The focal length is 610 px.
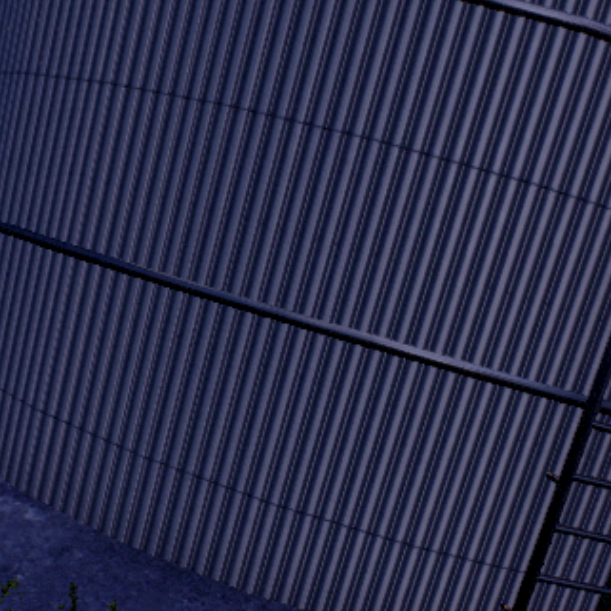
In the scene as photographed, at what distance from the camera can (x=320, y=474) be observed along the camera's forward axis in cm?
578

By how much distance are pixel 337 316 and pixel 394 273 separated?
0.66 metres

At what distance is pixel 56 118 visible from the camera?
7091 millimetres

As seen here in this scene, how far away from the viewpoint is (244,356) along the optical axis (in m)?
5.96

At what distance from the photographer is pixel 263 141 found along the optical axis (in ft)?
19.6

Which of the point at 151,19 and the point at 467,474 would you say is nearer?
the point at 467,474

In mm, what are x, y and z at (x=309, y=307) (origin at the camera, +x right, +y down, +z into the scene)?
(46, 54, 5809)

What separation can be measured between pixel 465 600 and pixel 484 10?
18.0ft

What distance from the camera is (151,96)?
6454 millimetres

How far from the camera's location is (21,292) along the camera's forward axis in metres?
7.15

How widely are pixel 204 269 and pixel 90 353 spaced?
1629mm

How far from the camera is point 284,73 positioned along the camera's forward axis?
19.5 ft

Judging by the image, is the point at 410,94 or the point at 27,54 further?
the point at 27,54

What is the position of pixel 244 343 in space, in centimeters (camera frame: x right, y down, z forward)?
(-58, 41, 596)

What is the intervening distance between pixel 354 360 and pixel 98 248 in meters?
2.99

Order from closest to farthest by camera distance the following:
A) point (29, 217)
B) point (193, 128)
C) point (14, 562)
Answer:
point (14, 562) < point (193, 128) < point (29, 217)

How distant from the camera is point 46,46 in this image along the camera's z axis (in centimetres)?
730

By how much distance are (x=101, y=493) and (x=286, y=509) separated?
2.07 metres

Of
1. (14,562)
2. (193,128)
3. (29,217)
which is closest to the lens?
(14,562)

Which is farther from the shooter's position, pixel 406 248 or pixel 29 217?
pixel 29 217

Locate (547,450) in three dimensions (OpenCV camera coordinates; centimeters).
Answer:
(235, 142, 568)

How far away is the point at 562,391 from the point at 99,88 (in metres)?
5.58

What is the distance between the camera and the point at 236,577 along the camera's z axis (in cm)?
590
